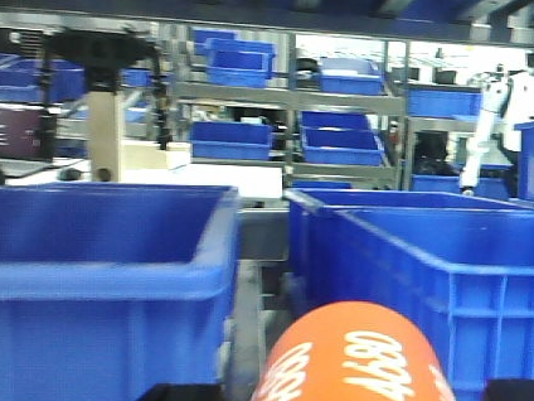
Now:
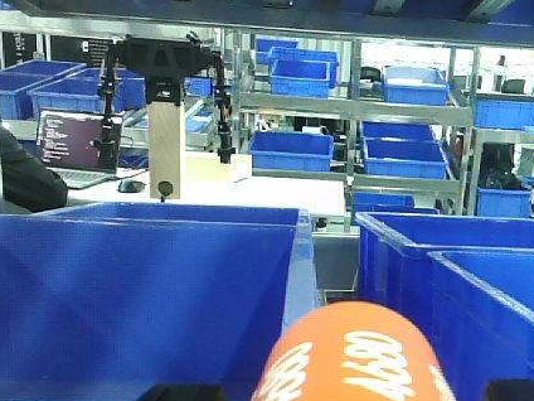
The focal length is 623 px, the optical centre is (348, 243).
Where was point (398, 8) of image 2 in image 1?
[316, 5]
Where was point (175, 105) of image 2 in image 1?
[112, 94]
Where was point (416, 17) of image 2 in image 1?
[332, 13]
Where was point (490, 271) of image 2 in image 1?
[389, 227]
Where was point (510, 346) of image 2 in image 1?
[383, 267]
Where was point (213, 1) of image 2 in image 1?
out of view
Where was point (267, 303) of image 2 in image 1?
hidden
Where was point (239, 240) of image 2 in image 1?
[176, 204]
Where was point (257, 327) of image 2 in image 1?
hidden
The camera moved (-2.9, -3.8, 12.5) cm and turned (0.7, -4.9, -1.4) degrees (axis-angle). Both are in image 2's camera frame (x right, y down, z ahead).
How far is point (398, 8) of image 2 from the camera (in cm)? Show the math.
In image 1: (316, 5)
Lens distortion: small
Corrected for the turn = (316, 5) rotated by (-0.7, 4.9, 1.4) degrees = (375, 14)
Parallax in x = 375 - 398 = -23 px
Pixels from centre = 375 - 348 = 27 px
Depth = (focal length * move right - pixels from centre * move ahead) / parallax = (623 * (-2.9) - 27 * 12.5) / (-23) = (-1806.7 - 337.5) / (-23) = -2144.2 / (-23) = 93.2 cm
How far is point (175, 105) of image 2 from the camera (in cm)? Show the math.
In image 1: (112, 94)
Lens distortion: small
Corrected for the turn = (112, 94) rotated by (-0.7, 4.9, 1.4) degrees = (175, 101)
Parallax in y = 101 - 105 = -4 px, too small to triangulate
Depth by eye ≈ 169.6 cm
